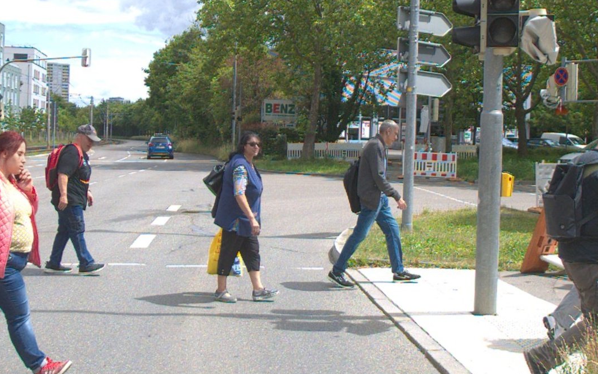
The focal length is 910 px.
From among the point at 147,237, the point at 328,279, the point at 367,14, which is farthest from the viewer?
the point at 367,14

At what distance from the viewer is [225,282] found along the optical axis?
8756 millimetres

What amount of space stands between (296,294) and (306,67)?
141 feet

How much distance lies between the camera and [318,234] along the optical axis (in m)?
14.8

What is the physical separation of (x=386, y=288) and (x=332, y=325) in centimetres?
181

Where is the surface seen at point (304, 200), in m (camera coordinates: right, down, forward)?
(0.12, 0.32, 22.57)

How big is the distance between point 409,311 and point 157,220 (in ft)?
28.6

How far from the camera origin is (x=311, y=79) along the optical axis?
5265 centimetres

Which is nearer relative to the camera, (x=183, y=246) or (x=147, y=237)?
(x=183, y=246)

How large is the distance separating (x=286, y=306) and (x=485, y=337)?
2060 millimetres

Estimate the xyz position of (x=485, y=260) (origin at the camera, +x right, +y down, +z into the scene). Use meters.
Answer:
(2.31, 0.86, 11.52)

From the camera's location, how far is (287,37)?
167 feet

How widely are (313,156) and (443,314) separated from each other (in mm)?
38562

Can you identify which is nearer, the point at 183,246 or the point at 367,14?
the point at 183,246

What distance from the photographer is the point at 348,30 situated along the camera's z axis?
145 feet

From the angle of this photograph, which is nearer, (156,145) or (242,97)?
(242,97)

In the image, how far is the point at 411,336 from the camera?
7355mm

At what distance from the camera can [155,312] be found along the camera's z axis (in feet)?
26.9

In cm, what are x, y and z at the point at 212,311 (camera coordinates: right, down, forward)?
(-79, 107, 829)

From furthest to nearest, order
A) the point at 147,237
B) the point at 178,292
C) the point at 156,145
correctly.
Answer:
the point at 156,145, the point at 147,237, the point at 178,292

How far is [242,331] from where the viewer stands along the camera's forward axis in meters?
7.41

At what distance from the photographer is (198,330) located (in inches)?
293

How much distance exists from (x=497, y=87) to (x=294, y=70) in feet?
58.1
